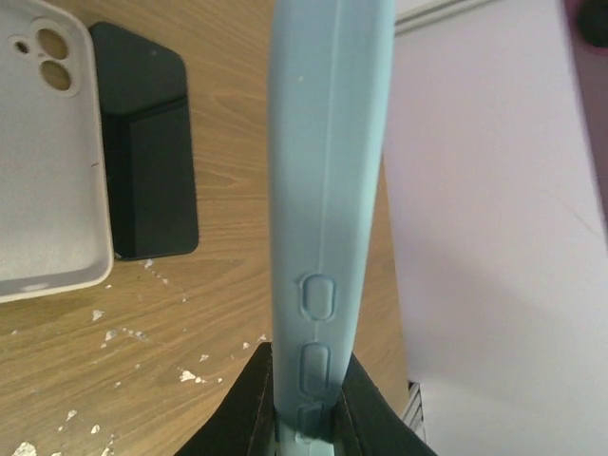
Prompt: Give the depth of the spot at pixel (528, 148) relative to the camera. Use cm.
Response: About 63.8cm from the camera.

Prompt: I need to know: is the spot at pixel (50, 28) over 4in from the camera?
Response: Yep.

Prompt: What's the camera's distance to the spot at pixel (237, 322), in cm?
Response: 31.5cm.

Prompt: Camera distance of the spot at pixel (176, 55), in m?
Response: About 0.269m.

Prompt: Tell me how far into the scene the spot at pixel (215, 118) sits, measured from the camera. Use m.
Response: Close to 0.314m.

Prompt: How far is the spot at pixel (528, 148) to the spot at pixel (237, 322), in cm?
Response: It's about 59.3cm.

